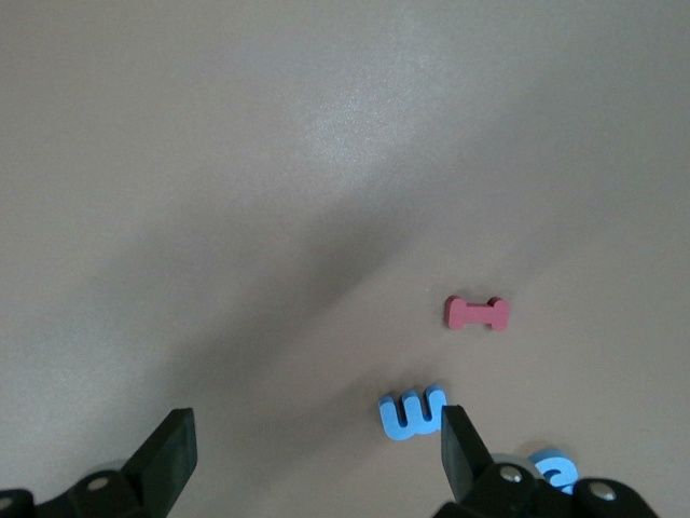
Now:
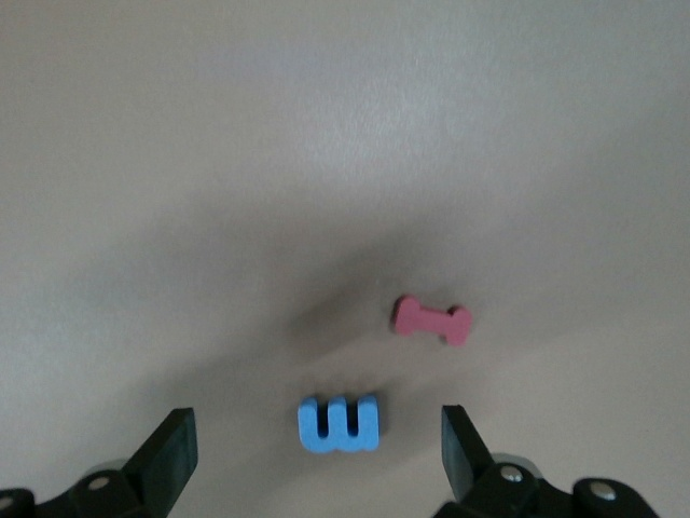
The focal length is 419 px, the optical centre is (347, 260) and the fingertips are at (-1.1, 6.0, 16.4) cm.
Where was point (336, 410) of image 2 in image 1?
[411, 402]
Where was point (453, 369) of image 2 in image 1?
[502, 352]
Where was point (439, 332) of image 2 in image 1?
[484, 322]
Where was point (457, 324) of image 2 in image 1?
[498, 313]
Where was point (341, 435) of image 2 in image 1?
[418, 422]
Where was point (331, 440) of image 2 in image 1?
[411, 427]
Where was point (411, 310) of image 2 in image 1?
[459, 308]
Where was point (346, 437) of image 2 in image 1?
[423, 422]
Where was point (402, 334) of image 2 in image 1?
[455, 328]
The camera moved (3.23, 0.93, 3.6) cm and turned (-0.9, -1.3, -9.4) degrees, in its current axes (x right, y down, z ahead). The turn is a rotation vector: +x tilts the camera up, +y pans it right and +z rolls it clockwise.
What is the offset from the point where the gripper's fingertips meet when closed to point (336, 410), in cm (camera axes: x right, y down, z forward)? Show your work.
In image 1: (411, 402)
Lens distortion: small
With the camera's turn undone = (411, 402) rotated by (0.9, 1.3, 9.4) degrees = (397, 404)
Disparity in x = 397 - 336 = 61 px
Pixels from centre = 397 - 347 = 50 px
Depth = (focal length * move right - pixels from centre * move ahead) / disparity = (419 * 3.23 - 50 * 3.6) / 61 = (1353.37 - 180) / 61 = 1173.37 / 61 = 19.2 cm
Right of the camera = (x - centre x) * depth / focal length = (336 - 347) * 19.2 / 419 = -0.5 cm
Down from the camera = (y - centre y) * depth / focal length = (410 - 260) * 19.2 / 419 = 6.9 cm
From the fingertips = (right, down, depth) - fingertips = (-0.5, 6.9, 19.2) - (-1.1, 6.0, 16.4) = (0.6, 0.9, 2.8) cm
Would closing now pinch that exact spot? no
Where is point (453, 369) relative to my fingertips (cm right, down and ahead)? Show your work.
In image 1: (502, 352)
Lens distortion: small
With the camera's turn undone = (502, 352) rotated by (0.9, 1.3, 9.4) degrees = (496, 371)
Disparity in x = 496 - 453 = 43 px
Pixels from centre = 496 - 347 = 149 px
Depth = (focal length * move right - pixels from centre * move ahead) / disparity = (419 * 3.23 - 149 * 3.6) / 43 = (1353.37 - 536.4) / 43 = 816.97 / 43 = 19.0 cm
Right of the camera = (x - centre x) * depth / focal length = (453 - 347) * 19.0 / 419 = 4.8 cm
Down from the camera = (y - centre y) * depth / focal length = (369 - 260) * 19.0 / 419 = 4.9 cm
From the fingertips = (right, down, depth) - fingertips = (4.8, 4.9, 19.0) - (-1.1, 6.0, 16.4) = (5.9, -1.1, 2.6) cm
Would closing now pinch that exact spot? no
